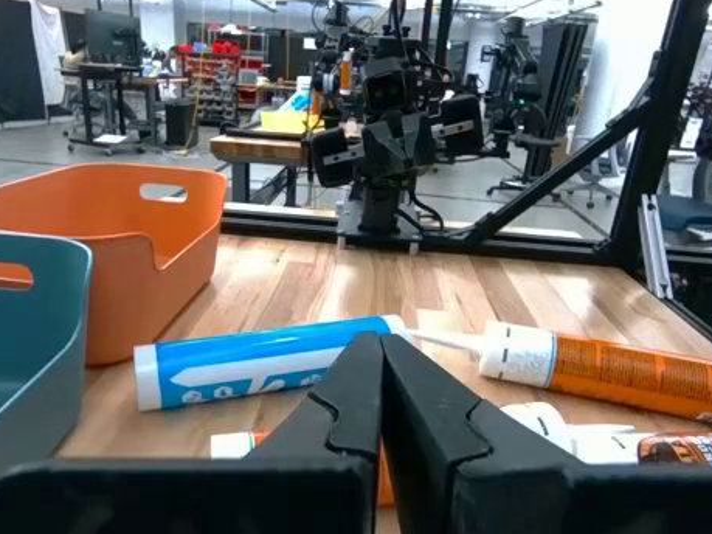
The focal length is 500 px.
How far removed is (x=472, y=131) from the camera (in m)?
0.573

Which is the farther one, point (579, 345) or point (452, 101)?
point (452, 101)

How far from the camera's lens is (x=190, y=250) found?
49.9cm

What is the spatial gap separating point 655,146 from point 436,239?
0.332 meters

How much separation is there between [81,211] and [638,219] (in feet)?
2.494

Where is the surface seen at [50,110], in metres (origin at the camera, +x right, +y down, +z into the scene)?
(-2.938, -1.498, 4.722)

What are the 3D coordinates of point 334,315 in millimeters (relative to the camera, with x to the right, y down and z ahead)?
(-25, 54, 557)

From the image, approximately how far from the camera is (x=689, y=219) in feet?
8.061

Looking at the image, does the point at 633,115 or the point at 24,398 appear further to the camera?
the point at 633,115

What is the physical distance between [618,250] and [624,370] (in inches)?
16.10

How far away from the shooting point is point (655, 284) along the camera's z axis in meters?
0.666

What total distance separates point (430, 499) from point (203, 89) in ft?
16.983

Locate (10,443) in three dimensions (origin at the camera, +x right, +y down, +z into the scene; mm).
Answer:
(-186, 95, 261)

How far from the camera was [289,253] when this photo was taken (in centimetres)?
73.2

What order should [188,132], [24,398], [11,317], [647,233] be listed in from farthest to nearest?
[188,132]
[647,233]
[11,317]
[24,398]

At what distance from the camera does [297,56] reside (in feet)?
14.905

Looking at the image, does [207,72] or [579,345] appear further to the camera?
[207,72]

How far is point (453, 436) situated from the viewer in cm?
6.4

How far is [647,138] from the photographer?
720mm

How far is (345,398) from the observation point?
2.89 inches

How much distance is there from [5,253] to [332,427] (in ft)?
1.256

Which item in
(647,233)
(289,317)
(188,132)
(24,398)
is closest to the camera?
(24,398)

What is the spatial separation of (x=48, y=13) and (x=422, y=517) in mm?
5818
